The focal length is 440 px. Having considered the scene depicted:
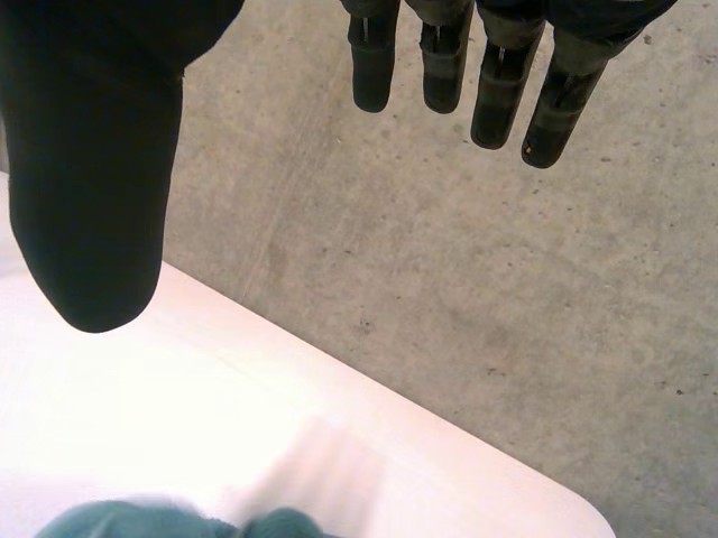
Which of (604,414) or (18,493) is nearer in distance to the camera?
(18,493)

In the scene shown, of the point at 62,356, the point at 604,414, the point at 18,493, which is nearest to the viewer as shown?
the point at 18,493

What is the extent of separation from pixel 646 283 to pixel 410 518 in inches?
17.26

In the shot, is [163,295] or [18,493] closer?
[18,493]

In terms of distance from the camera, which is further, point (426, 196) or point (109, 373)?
point (426, 196)

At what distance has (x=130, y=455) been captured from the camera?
0.423 metres

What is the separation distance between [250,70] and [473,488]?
0.690 meters

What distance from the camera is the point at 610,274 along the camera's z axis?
0.607 meters

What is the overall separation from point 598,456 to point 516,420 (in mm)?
125

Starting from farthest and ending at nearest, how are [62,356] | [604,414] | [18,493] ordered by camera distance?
[604,414] > [62,356] > [18,493]

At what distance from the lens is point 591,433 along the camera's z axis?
25.38 inches

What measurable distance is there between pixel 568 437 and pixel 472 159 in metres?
0.435

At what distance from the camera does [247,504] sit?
0.437 metres

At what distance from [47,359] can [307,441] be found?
30.3 cm

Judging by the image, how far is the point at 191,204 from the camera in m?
0.750

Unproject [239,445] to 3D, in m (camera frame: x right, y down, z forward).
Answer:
(-0.129, 0.201, 0.490)

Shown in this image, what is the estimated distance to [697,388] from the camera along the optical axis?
1.975 feet

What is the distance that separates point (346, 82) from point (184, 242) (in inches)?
15.01

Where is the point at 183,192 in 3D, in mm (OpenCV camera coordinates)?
(-292, -124, 750)

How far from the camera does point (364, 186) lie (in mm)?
672

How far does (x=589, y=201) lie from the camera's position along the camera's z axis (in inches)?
23.63

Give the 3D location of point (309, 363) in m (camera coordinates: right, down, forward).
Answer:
(-0.070, 0.149, 0.672)

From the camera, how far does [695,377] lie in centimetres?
60.1
